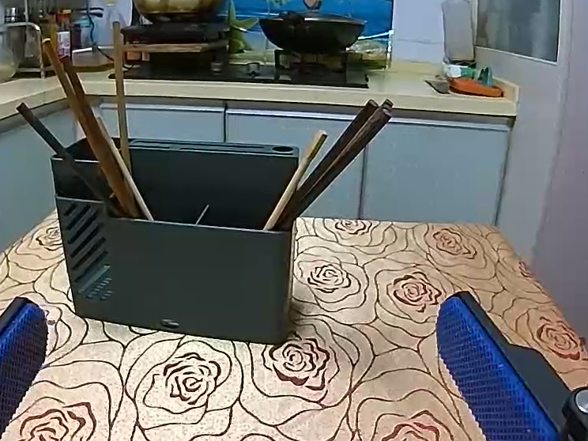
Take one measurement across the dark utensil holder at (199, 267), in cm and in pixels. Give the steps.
Real size ≈ 17.4 cm
Edges: (165, 330), (175, 142)
Apparent size = √((175 − 165)² + (330 − 142)²) = 188 px
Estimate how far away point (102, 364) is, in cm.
38.0
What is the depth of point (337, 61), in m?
1.480
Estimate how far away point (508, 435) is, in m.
0.070
